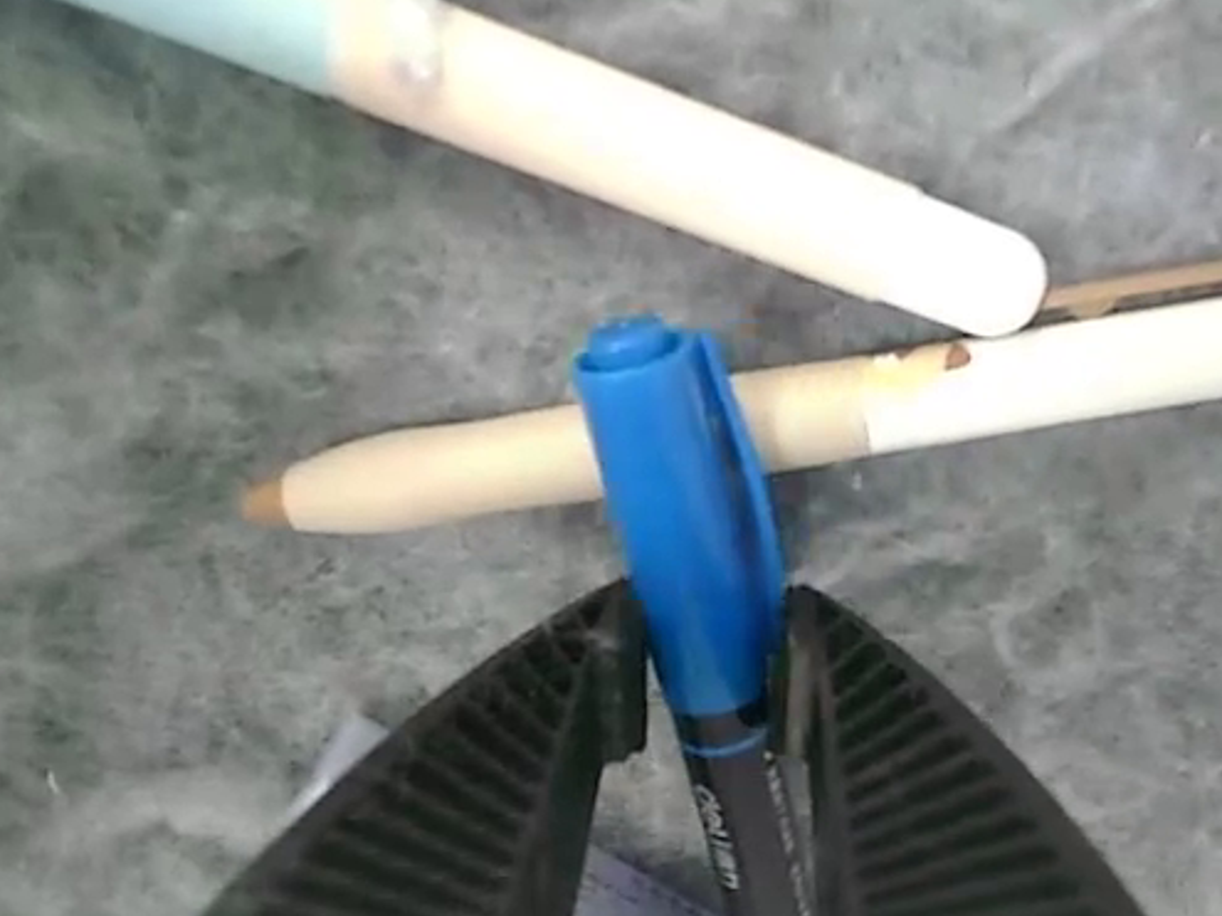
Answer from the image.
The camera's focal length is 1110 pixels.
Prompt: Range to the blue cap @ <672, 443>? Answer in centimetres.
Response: About 11 centimetres from the camera.

